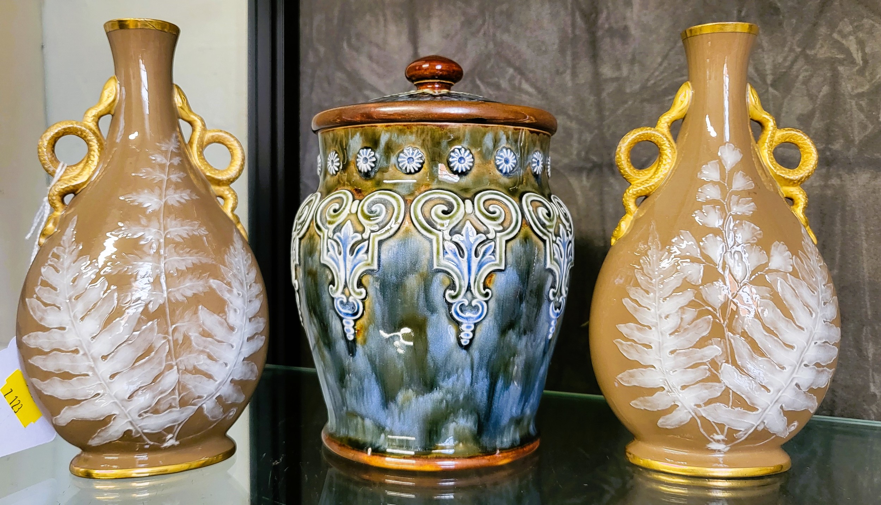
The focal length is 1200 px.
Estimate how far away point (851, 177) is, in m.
0.570
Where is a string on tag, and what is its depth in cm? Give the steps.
Position in the image: (43, 213)
Endpoints: (30, 262), (62, 161)
Size in the image = sqrt((62 - 30)^2 + (262 - 161)^2) = 106 px
Real size ≈ 5.4 cm
Depth = focal length * real size / size in the image = 1200 * 5.4 / 106 = 61.1 cm
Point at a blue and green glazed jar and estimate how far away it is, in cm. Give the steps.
Position in the image: (432, 274)
Endpoints: (429, 468), (436, 56)
Size in the image = sqrt((436 - 429)^2 + (468 - 56)^2) = 412 px
Real size ≈ 17.4 cm
Depth = focal length * real size / size in the image = 1200 * 17.4 / 412 = 50.7 cm
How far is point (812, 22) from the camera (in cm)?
57.5
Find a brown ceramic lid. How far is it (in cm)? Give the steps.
Position in the image: (435, 103)
Endpoints: (317, 113), (555, 119)
Size in the image = sqrt((555 - 317)^2 + (119 - 113)^2) = 238 px
Real size ≈ 10.1 cm
Depth = focal length * real size / size in the image = 1200 * 10.1 / 238 = 50.9 cm
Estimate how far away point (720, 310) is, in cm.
47.7
